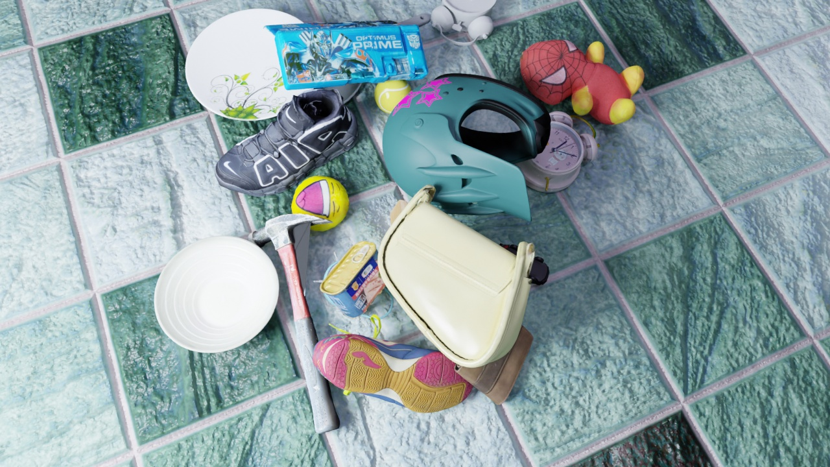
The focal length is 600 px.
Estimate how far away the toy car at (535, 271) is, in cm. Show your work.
Edge pixels: (508, 244), (542, 285)
Actual size ≈ 8.4 cm
Size in pixels = √((542 − 508)² + (285 − 244)²) = 53 px
Distance = focal length × actual size / size in pixels = 600 × 8.4 / 53 = 95.1 cm
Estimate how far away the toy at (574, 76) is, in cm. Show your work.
Edge pixels: (523, 52), (636, 91)
Actual size ≈ 21.2 cm
Size in pixels = √((636 − 523)² + (91 − 52)²) = 120 px
Distance = focal length × actual size / size in pixels = 600 × 21.2 / 120 = 106.0 cm
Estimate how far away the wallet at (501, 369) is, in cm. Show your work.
Edge pixels: (461, 377), (533, 336)
Actual size ≈ 11.9 cm
Size in pixels = √((533 − 461)² + (377 − 336)²) = 83 px
Distance = focal length × actual size / size in pixels = 600 × 11.9 / 83 = 86.0 cm
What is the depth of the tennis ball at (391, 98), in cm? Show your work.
Edge pixels: (374, 90), (411, 90)
Actual size ≈ 6.4 cm
Size in pixels = 411 − 374 = 37 px
Distance = focal length × actual size / size in pixels = 600 × 6.4 / 37 = 103.8 cm
